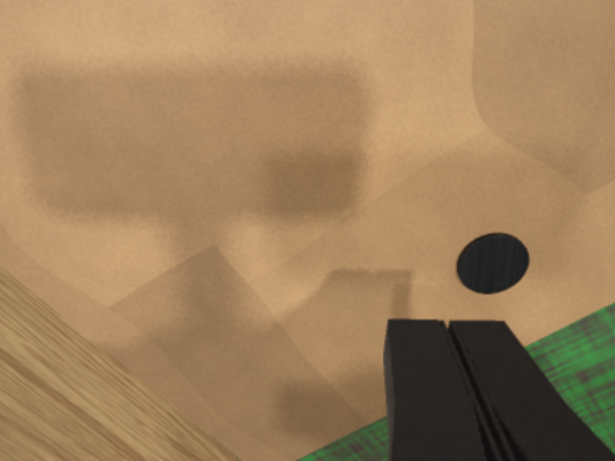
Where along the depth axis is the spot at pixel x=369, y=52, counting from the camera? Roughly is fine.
about 105 mm

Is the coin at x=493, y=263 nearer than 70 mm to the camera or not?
nope

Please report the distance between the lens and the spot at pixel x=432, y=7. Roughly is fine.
about 101 mm

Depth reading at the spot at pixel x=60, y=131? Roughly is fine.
about 112 mm

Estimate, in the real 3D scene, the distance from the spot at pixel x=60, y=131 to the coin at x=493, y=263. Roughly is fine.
about 115 mm

